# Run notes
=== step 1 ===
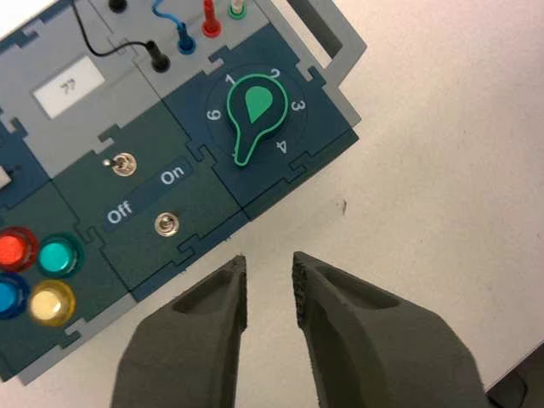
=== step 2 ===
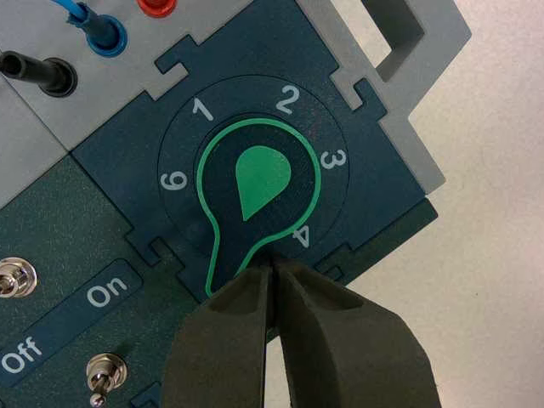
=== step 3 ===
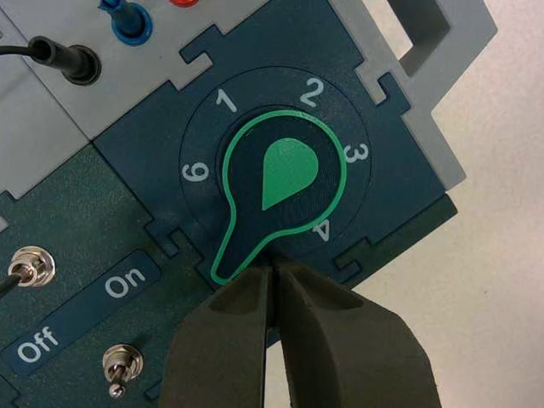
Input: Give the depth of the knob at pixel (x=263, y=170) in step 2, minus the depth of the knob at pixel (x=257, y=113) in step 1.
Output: -126mm
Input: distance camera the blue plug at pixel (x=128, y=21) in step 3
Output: roughly 116mm
